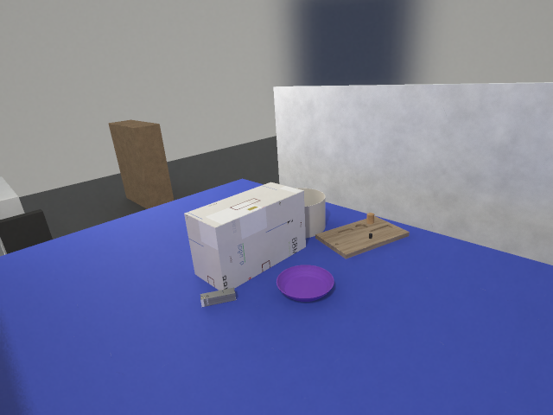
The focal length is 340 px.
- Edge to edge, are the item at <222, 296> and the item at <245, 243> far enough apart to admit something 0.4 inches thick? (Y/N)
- N
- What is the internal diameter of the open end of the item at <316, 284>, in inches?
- approx. 3.6 inches
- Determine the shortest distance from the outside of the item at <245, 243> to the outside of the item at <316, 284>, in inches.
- approx. 1.8 inches
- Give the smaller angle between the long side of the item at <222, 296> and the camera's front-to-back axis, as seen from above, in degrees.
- approx. 77 degrees
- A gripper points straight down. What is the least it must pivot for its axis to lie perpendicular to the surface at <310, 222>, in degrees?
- approx. 89 degrees
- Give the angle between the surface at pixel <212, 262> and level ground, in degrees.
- approx. 90 degrees
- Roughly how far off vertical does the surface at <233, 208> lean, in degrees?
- approx. 90 degrees
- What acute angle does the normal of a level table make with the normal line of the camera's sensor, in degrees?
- approx. 68 degrees
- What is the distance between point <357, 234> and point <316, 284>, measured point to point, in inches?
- approx. 7.4 inches
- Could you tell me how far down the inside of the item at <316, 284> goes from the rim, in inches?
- approx. 0.6 inches
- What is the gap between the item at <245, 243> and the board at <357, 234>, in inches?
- approx. 1.5 inches
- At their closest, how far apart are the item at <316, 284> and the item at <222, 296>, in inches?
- approx. 2.7 inches
